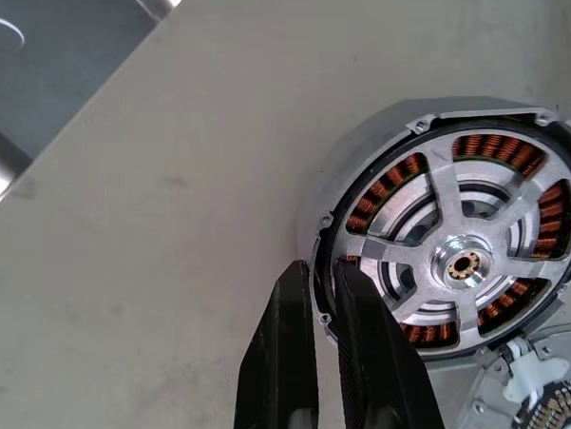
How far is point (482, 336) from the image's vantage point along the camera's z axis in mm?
117

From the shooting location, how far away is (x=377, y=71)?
0.486 feet

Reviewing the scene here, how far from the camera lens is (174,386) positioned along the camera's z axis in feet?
0.471

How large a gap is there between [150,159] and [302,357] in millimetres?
94

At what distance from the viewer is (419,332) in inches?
4.51

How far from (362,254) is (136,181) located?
0.269 ft

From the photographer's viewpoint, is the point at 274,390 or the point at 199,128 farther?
the point at 199,128

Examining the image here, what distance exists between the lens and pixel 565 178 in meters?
0.097

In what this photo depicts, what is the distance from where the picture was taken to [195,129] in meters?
0.135

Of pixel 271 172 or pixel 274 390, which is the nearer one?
pixel 274 390

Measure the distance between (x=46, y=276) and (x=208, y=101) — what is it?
0.083m

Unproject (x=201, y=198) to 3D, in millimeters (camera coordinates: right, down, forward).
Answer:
(-31, -6, 138)

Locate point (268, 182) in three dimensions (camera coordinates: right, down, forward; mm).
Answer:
(-6, -12, 143)

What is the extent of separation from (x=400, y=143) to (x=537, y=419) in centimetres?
13.3

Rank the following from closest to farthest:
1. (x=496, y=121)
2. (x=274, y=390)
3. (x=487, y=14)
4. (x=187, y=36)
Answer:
(x=274, y=390) < (x=496, y=121) < (x=187, y=36) < (x=487, y=14)

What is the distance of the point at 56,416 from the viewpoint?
13.2cm

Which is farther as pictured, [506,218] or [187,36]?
[187,36]

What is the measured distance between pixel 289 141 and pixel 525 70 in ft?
0.371

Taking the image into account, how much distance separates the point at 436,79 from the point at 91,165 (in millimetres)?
136

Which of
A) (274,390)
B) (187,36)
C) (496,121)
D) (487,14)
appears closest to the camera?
(274,390)

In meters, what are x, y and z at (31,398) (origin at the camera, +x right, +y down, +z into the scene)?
(-0.089, 0.064, 0.129)

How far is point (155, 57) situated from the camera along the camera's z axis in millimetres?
130

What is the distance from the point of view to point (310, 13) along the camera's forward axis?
0.140m
